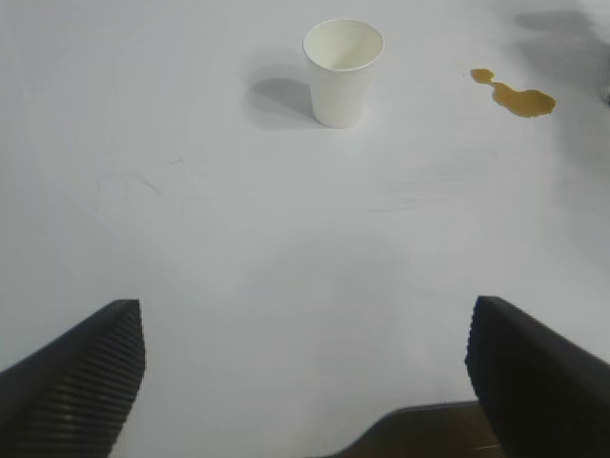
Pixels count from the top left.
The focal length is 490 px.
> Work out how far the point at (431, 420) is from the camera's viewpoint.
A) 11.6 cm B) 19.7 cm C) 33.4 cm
C) 33.4 cm
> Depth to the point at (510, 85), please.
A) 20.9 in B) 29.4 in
A) 20.9 in
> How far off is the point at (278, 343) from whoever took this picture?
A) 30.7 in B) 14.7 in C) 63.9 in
B) 14.7 in
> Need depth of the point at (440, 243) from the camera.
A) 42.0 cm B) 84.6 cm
A) 42.0 cm
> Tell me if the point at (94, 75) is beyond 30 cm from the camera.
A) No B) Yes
B) Yes
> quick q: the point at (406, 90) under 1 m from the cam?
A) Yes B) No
A) Yes
